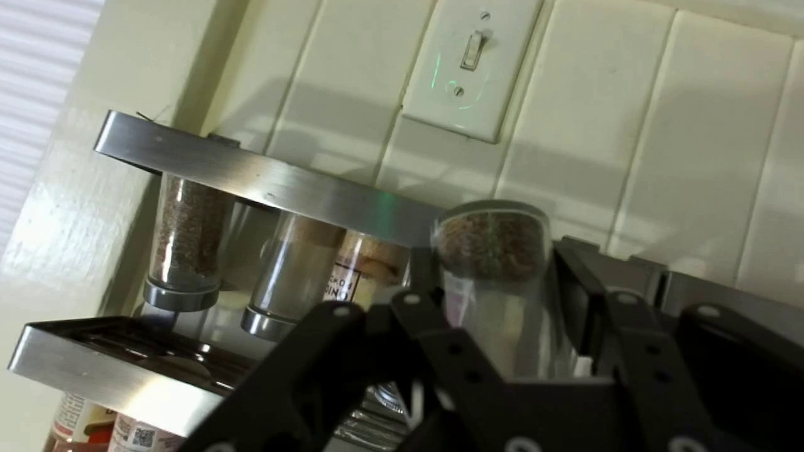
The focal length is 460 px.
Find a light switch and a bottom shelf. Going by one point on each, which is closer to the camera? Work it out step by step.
Light switch: pixel (472, 69), depth ≈ 32.4 cm
Bottom shelf: pixel (109, 376), depth ≈ 23.7 cm
Depths: 23.7 < 32.4
Answer: bottom shelf
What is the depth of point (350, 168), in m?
0.328
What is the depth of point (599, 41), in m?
0.325
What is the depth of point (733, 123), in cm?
31.2
